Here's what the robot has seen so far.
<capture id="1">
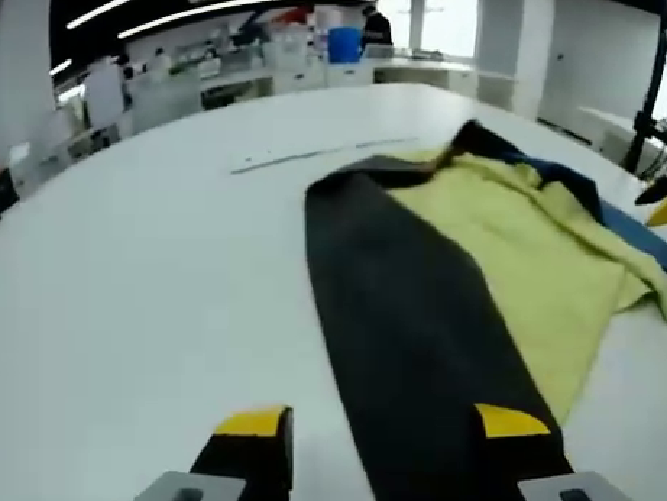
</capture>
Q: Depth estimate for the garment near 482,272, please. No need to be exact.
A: Roughly 20cm.
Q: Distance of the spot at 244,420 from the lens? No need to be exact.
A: Roughly 9cm.
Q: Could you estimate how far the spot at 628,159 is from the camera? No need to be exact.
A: Roughly 52cm.
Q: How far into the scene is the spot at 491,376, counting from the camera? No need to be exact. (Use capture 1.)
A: Roughly 14cm.
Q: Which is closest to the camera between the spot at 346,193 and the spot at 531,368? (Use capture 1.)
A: The spot at 531,368.
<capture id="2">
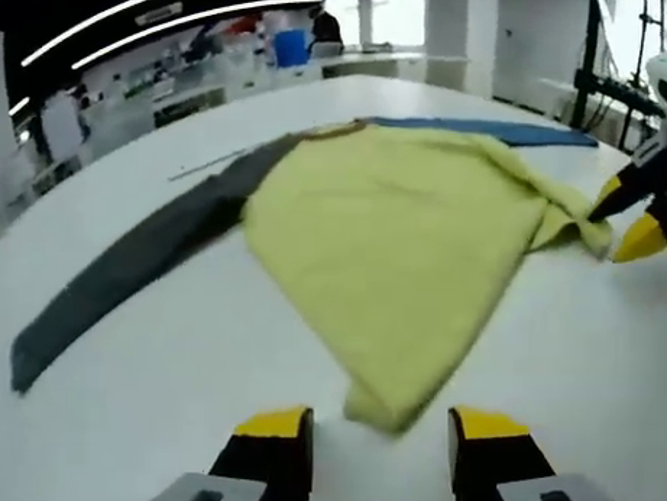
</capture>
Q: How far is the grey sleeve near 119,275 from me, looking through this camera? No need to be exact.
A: Roughly 22cm.
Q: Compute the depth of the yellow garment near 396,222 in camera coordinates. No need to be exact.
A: Roughly 23cm.
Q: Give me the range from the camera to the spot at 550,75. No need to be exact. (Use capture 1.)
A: Roughly 334cm.
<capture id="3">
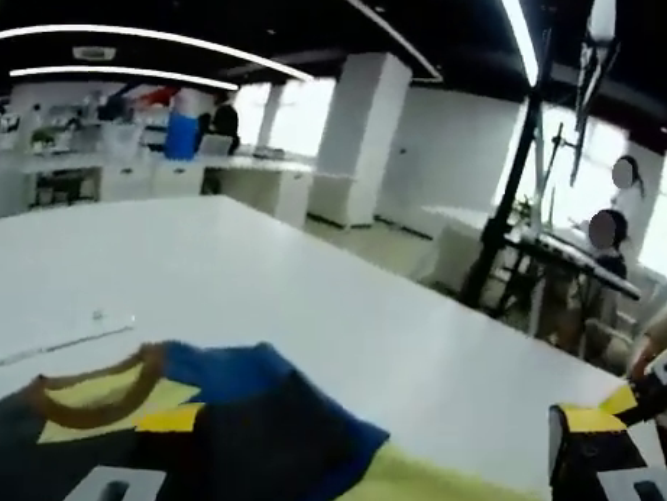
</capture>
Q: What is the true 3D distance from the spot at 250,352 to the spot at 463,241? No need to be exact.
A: Roughly 186cm.
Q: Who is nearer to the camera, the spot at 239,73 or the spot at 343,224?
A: The spot at 343,224.
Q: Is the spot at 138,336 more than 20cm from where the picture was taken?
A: Yes.
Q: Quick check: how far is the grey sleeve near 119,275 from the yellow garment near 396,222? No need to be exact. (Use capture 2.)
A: Roughly 24cm.
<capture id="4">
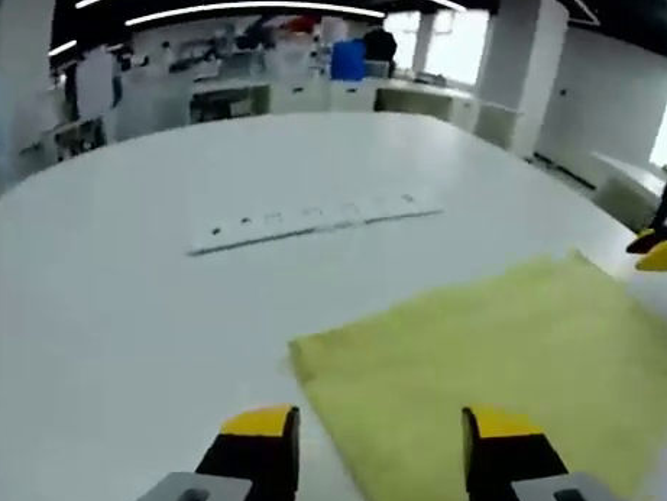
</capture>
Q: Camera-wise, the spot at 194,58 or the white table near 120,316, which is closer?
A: The white table near 120,316.
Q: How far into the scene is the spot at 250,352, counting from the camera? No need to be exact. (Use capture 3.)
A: Roughly 27cm.
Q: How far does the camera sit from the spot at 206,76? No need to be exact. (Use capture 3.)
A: Roughly 534cm.
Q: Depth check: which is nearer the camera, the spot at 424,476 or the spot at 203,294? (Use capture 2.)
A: The spot at 424,476.
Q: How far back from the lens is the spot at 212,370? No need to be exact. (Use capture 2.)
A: Roughly 15cm.
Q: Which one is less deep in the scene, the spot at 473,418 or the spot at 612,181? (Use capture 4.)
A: The spot at 473,418.
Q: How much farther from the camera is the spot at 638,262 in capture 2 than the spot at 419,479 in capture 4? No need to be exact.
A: 5cm.
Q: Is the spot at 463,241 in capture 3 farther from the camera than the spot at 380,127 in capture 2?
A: Yes.
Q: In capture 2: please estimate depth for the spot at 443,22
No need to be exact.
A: Roughly 324cm.
